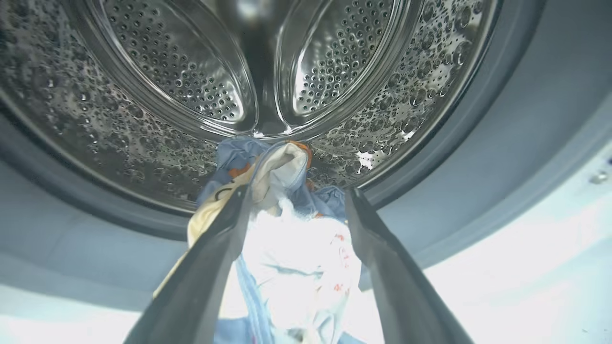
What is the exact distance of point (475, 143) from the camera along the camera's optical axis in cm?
12.3

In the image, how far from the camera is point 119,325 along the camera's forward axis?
0.626 feet

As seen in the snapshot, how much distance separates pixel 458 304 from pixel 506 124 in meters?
0.18

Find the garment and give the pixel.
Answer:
(287,162)

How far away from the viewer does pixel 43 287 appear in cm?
14.7

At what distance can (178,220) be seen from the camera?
0.790 ft

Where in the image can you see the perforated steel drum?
[191, 71]

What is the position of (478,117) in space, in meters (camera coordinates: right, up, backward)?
(0.090, 0.025, -0.119)

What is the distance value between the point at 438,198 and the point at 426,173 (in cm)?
2.0

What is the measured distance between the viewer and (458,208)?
132 mm

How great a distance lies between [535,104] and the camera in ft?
0.30

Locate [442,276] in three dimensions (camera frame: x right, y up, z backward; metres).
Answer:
(0.122, -0.097, -0.204)

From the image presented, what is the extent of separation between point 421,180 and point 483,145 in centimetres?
4.8

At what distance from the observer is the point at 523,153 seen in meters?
0.10

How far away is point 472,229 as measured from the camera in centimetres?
13.0
